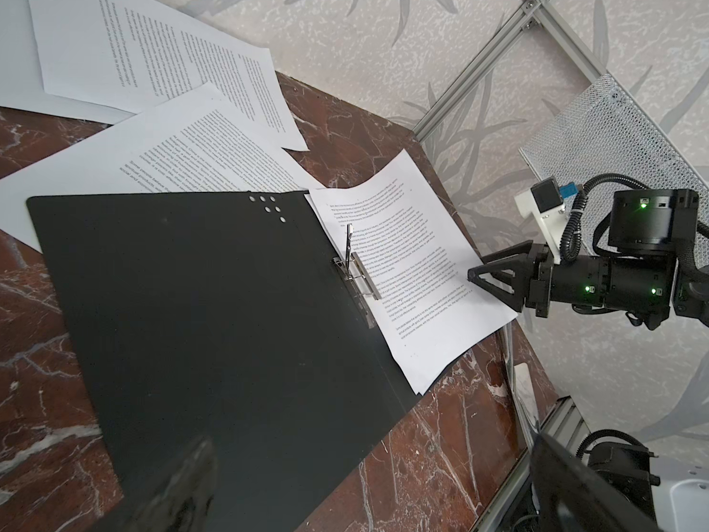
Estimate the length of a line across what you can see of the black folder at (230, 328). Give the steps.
True size ≈ 30.8 cm
Opposite edges: (185, 193), (297, 526)
Apparent size = √((297 − 185)² + (526 − 193)²) = 351 px
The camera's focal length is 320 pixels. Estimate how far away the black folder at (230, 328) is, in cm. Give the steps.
Depth = focal length × true size ÷ apparent size = 320 × 30.8 ÷ 351 = 28.1 cm
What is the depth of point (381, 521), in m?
0.30
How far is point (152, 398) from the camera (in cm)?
23.5
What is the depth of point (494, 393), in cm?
52.6
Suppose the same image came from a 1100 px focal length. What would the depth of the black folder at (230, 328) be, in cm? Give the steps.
Depth = focal length × true size ÷ apparent size = 1100 × 30.8 ÷ 351 = 96.5 cm
